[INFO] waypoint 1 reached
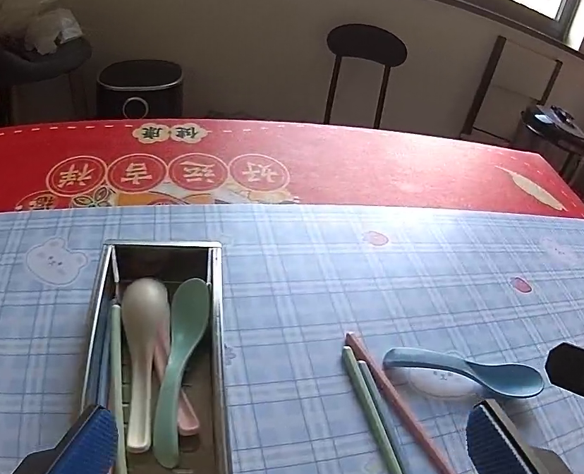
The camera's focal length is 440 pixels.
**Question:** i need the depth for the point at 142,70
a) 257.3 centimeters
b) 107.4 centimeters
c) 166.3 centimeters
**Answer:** b)

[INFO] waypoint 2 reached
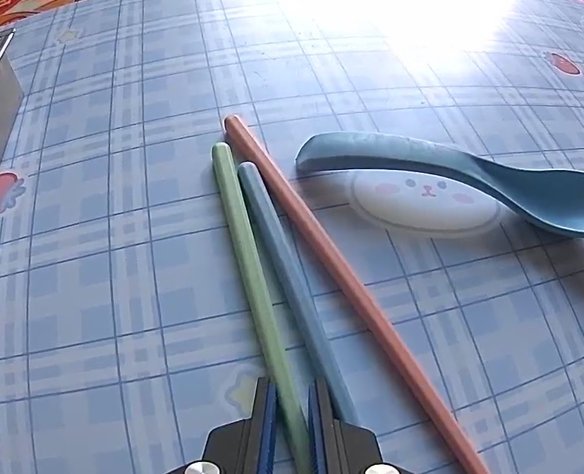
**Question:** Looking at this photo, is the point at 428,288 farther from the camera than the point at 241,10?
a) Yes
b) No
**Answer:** b)

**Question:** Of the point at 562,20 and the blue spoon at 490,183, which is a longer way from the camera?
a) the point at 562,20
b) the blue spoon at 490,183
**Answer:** a)

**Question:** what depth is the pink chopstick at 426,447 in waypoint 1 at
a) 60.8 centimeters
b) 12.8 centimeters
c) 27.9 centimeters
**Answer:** c)

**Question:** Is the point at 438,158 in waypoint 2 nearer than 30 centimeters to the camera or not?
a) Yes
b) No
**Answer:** a)

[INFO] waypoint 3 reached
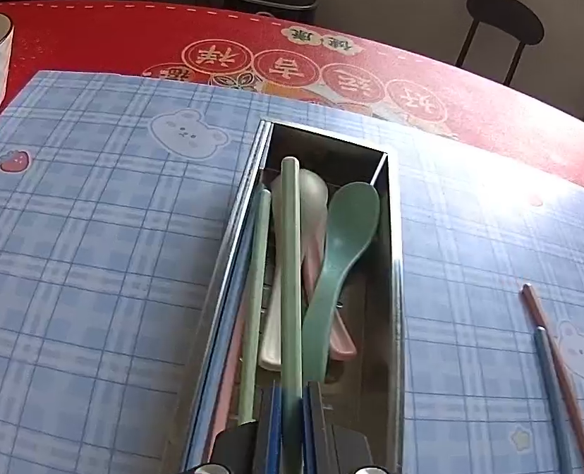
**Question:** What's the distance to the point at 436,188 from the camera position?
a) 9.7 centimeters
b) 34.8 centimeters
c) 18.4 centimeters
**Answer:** b)

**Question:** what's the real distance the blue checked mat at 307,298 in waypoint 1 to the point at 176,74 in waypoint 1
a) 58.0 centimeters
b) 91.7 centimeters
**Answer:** b)

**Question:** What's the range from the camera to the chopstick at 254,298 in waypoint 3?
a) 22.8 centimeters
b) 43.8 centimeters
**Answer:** a)

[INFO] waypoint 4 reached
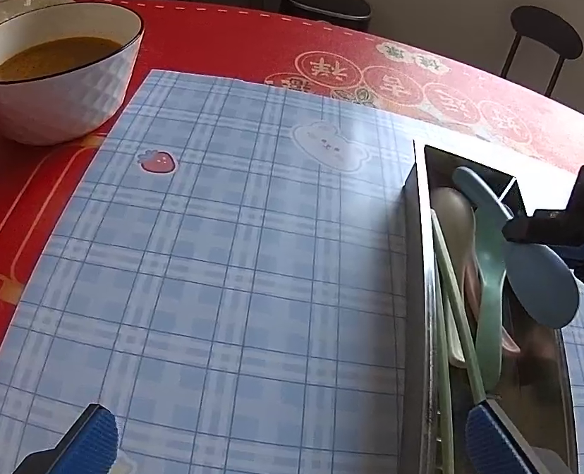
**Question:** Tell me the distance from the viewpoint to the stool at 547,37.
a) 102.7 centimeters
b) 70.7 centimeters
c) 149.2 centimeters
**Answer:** a)

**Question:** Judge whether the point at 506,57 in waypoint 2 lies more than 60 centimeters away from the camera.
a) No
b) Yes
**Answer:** a)

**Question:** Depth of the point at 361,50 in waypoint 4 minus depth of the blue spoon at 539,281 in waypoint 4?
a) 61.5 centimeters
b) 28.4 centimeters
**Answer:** b)

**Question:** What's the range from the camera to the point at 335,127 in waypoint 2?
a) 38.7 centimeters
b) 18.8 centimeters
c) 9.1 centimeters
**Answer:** b)

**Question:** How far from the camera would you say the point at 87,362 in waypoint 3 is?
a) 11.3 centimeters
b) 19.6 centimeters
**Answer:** b)

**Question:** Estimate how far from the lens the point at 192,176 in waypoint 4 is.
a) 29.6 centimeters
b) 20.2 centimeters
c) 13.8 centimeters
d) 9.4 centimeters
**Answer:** a)

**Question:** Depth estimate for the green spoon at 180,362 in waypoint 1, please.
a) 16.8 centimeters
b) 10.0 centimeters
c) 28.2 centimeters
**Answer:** c)

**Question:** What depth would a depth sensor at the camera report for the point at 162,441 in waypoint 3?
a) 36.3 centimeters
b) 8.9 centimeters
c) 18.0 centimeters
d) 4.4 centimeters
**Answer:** c)

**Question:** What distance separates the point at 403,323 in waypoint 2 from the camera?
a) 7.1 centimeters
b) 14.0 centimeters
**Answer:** b)

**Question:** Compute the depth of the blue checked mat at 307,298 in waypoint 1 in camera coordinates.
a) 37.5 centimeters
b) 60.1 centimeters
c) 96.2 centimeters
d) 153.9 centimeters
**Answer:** a)

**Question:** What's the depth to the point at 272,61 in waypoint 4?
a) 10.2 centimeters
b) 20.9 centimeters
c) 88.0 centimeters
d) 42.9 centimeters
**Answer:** d)

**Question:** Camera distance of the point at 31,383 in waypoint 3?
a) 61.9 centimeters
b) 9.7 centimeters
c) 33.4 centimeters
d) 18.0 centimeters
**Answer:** d)

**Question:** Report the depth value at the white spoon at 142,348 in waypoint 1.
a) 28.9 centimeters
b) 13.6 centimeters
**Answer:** a)

